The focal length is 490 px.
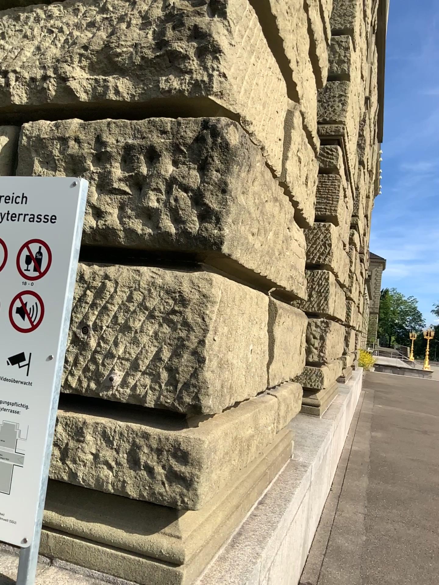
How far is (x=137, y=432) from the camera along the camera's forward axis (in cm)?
148

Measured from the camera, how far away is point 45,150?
1.77 meters

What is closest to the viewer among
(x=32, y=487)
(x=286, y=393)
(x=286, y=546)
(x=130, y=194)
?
(x=32, y=487)

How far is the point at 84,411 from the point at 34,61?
1.31 metres

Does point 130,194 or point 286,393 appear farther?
point 286,393

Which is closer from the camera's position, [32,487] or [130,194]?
[32,487]

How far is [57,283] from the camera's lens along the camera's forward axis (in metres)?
1.48

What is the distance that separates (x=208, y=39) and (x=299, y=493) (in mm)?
2163

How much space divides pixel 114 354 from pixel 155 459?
1.16 ft

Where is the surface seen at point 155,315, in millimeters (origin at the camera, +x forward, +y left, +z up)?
(1553, 201, -93)

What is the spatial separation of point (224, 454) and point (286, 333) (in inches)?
43.2

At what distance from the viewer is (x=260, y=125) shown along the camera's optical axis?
2.03m

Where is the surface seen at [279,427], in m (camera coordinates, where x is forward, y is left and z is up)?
(2.65, -0.33, -0.77)

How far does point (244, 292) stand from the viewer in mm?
1896

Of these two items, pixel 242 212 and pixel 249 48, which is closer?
pixel 242 212

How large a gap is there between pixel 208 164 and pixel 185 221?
0.20 meters

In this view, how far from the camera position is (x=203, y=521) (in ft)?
5.68

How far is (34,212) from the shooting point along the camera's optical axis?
1550 mm

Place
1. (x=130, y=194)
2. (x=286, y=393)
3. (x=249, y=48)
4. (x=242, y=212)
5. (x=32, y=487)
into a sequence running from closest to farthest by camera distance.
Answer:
(x=32, y=487)
(x=130, y=194)
(x=242, y=212)
(x=249, y=48)
(x=286, y=393)

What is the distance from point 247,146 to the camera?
1.71 meters

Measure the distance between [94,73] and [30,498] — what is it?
142 centimetres

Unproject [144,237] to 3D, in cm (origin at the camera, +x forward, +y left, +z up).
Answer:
(158, 24, 16)

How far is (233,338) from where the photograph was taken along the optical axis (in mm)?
1784
